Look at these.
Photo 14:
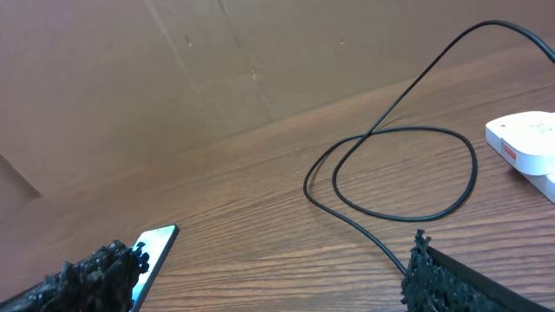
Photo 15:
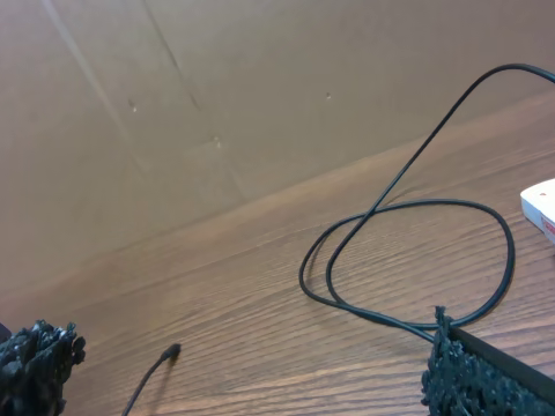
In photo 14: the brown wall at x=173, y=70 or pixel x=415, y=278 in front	Pixel x=415, y=278.
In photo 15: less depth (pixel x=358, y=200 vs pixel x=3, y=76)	Pixel x=358, y=200.
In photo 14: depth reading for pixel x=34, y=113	730 mm.
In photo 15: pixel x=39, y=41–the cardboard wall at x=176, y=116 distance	238 mm.
